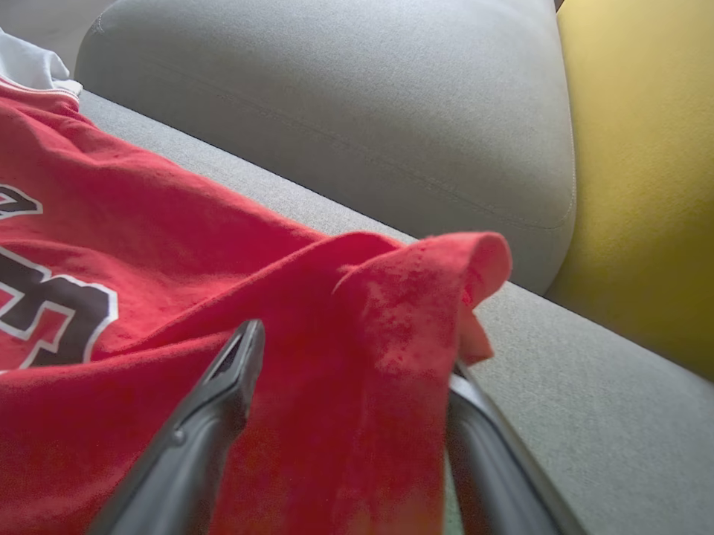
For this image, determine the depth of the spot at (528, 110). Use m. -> 0.436
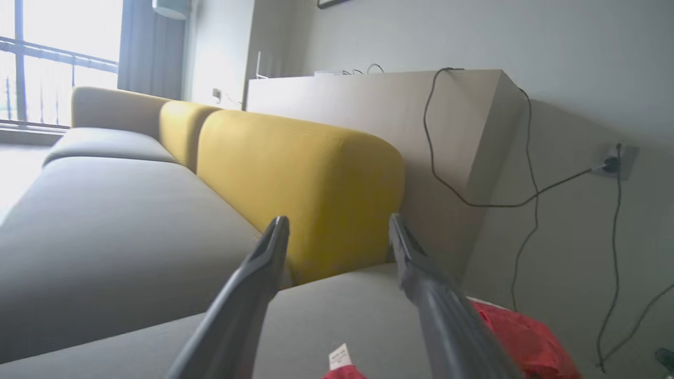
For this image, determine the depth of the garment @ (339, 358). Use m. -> 0.286
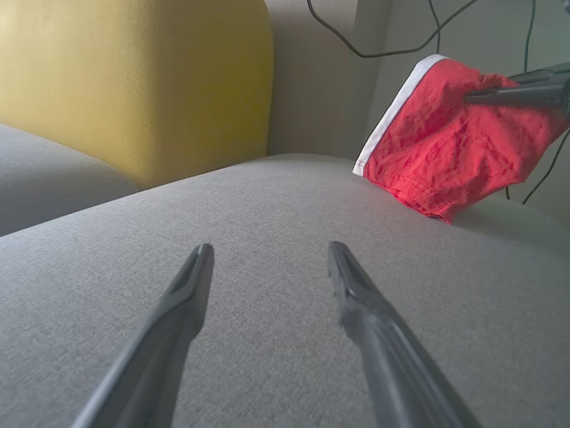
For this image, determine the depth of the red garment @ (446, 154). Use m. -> 0.312
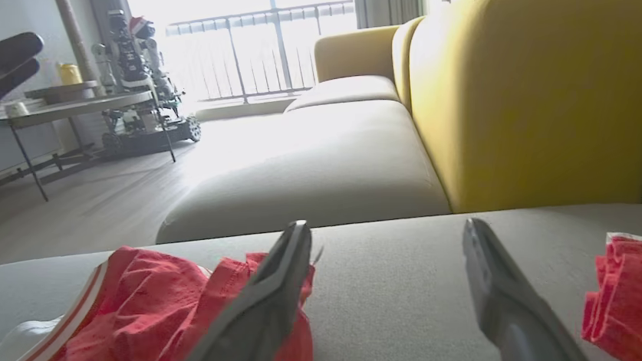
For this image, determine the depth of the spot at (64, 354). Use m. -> 0.331
